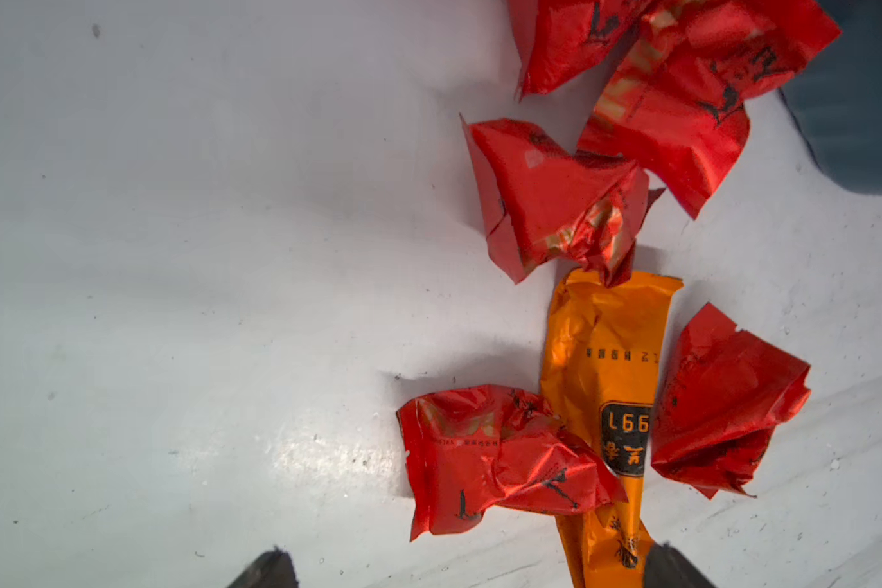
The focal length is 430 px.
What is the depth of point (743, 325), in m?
0.224
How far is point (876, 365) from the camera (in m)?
0.264
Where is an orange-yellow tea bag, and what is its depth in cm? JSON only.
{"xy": [604, 323], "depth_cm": 17.5}
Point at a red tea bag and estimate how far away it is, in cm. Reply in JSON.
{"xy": [493, 452], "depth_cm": 15.5}
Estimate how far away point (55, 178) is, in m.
0.131
